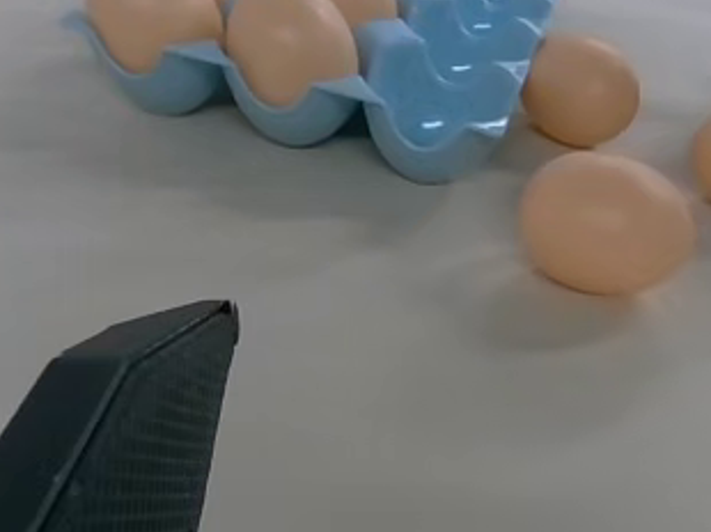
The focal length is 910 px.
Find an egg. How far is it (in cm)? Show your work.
Pixel: (606, 228)
Edges: (521, 211), (693, 239)
Apparent span = √((693 − 521)² + (239 − 211)²) = 174 px
Actual span ≈ 4.8 cm
Depth = focal length × actual span / apparent span = 910 × 4.8 / 174 = 25.1 cm
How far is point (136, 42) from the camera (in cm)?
27.6
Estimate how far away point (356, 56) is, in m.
0.287
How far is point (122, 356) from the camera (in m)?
0.076
